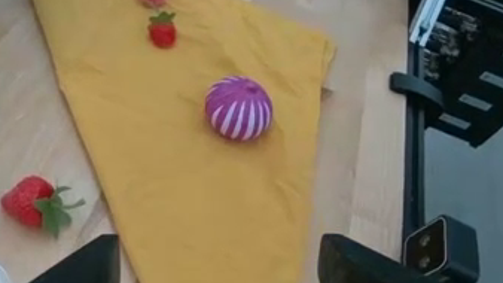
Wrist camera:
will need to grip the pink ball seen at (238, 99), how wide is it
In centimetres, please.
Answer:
5.2 centimeters, roughly.
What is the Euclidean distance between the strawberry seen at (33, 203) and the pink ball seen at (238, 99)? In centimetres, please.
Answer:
Approximately 17.4 centimeters.
